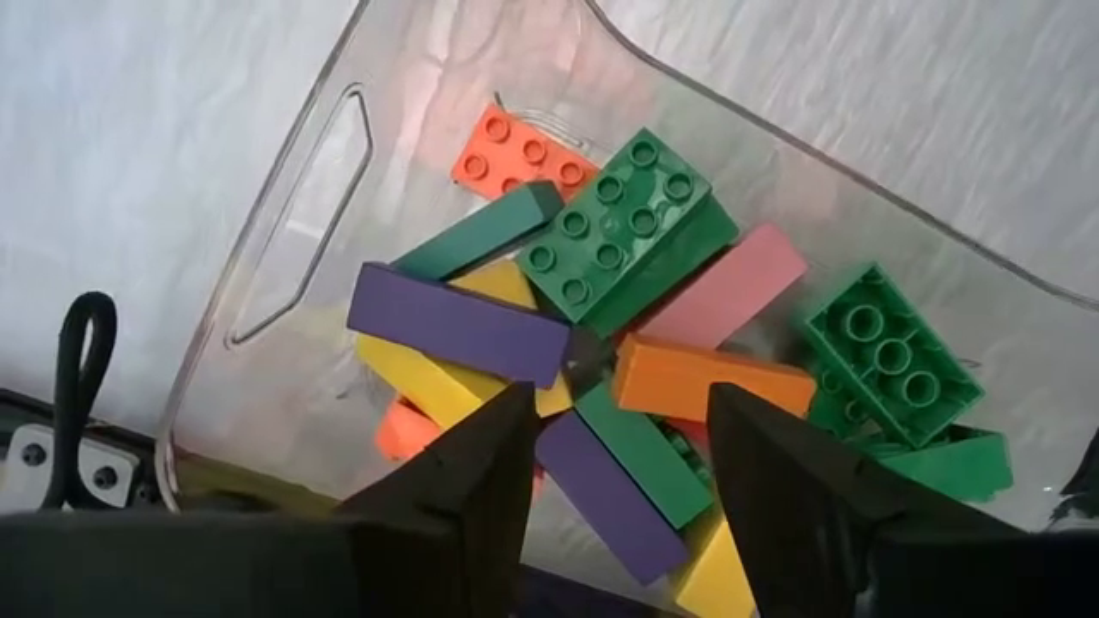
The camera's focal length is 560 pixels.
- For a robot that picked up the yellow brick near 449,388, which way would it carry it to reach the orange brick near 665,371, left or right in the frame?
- Right
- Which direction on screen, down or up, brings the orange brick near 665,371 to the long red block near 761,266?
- Up
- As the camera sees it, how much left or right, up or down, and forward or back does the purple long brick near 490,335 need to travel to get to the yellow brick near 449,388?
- 16mm left; 19mm down; 6mm forward
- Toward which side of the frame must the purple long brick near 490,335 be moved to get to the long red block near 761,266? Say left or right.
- Right
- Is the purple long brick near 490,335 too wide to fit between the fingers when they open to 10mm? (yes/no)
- Yes
